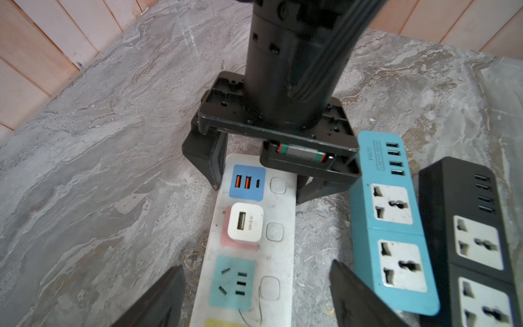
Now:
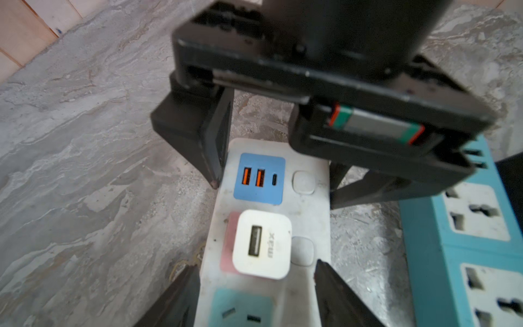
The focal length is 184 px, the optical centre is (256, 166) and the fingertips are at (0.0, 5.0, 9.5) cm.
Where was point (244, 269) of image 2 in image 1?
[234, 236]
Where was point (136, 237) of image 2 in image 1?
[156, 231]
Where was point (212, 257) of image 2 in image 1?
[214, 236]
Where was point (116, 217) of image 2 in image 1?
[140, 217]
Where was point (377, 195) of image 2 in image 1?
[317, 191]
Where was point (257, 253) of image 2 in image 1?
[242, 228]
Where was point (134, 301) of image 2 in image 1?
[157, 277]
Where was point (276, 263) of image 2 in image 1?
[253, 232]
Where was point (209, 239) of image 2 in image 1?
[212, 225]
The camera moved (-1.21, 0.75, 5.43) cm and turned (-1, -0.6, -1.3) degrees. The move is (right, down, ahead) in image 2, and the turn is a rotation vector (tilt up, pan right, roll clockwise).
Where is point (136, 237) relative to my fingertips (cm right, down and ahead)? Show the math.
Same point in image 1: (156, 231)
Lens distortion: small
Corrected for the turn = (156, 231) rotated by (1, 0.6, 1.3) degrees = (158, 225)
Parallax in x = 158 − 136 = 22 px
Pixels from centre = 158 − 256 = -98 px
Depth = (focal length × move right − pixels from centre × move ahead) ÷ parallax = (184 × (-1.21) − (-98) × 5.43) ÷ 22 = (-222.64 − (-532.14)) ÷ 22 = 309.5 ÷ 22 = 14.1 cm
Right of the camera ≈ -9.3 cm
Down from the camera ≈ 5.0 cm
Offset = (right, down, depth) − fingertips = (-9.3, 5.0, 14.1) − (0.0, 5.0, 9.5) = (-9.3, 0.0, 4.6) cm
Between the fingers? no
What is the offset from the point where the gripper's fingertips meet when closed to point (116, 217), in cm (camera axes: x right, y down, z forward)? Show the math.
Same point in image 1: (140, 217)
Lens distortion: small
Corrected for the turn = (140, 217) rotated by (1, 0.6, 1.3) degrees = (142, 211)
Parallax in x = 142 − 116 = 26 px
Pixels from centre = 142 − 256 = -114 px
Depth = (focal length × move right − pixels from centre × move ahead) ÷ parallax = (184 × (-1.21) − (-114) × 5.43) ÷ 26 = (-222.64 − (-619.02)) ÷ 26 = 396.38 ÷ 26 = 15.2 cm
Right of the camera ≈ -11.6 cm
Down from the camera ≈ 3.9 cm
Offset = (right, down, depth) − fingertips = (-11.6, 3.9, 15.2) − (0.0, 5.0, 9.5) = (-11.6, -1.1, 5.7) cm
Between the fingers? no
